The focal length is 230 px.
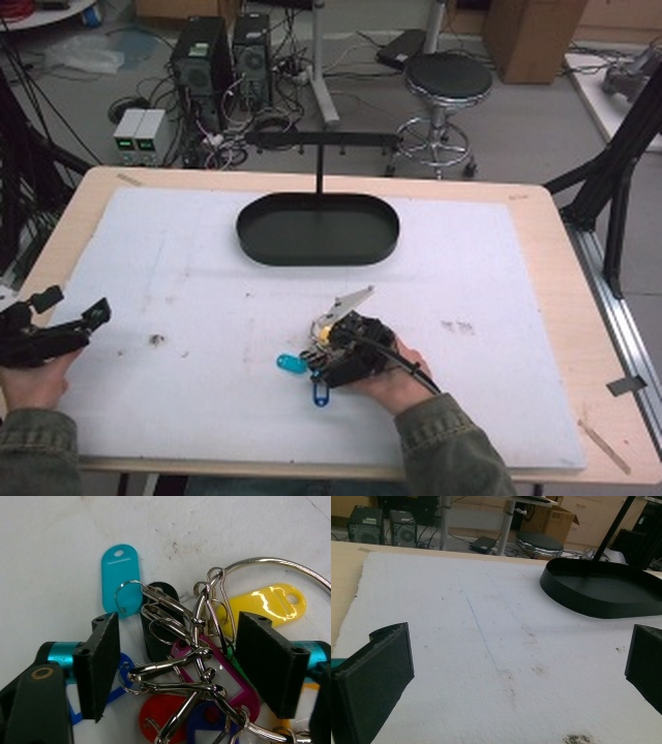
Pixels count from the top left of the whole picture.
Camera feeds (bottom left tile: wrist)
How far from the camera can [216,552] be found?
133mm

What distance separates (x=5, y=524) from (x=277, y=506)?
0.576 ft

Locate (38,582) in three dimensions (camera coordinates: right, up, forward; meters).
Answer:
(-0.075, 0.022, 0.129)

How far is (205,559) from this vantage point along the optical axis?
0.132 m

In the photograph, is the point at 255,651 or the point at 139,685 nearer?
the point at 255,651

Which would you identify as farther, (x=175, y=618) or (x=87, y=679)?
(x=175, y=618)

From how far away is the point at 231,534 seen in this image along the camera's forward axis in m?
0.137

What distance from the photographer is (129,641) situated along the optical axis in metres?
0.117

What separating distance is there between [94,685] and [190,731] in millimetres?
53

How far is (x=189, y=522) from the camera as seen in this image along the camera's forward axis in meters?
0.140

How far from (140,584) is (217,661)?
0.056 m

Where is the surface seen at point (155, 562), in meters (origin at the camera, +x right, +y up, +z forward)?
(-0.006, 0.034, 0.132)

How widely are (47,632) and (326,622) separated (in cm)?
14.7

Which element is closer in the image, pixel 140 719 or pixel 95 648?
pixel 95 648

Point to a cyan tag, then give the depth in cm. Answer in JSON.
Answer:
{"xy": [117, 578], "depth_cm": 12.3}

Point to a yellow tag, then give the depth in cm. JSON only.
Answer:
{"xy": [271, 601], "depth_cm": 12.0}

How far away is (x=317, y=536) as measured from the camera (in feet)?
0.444

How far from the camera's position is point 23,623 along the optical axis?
12.1 cm

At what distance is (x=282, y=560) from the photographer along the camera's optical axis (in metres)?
0.129
